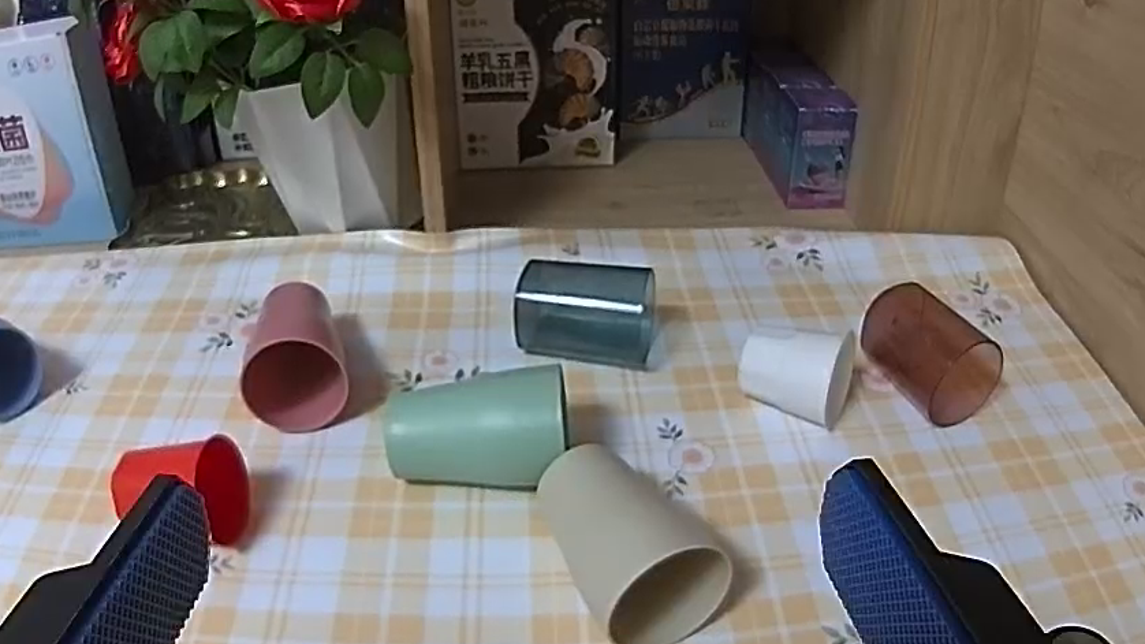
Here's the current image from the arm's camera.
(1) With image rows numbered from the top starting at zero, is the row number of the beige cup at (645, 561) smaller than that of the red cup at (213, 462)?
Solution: no
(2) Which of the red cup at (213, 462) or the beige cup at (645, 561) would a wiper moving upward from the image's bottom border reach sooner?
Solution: the beige cup
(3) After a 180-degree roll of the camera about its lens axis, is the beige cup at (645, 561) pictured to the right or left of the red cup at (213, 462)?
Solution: left
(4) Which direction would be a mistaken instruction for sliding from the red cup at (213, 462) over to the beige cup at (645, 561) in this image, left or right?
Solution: left
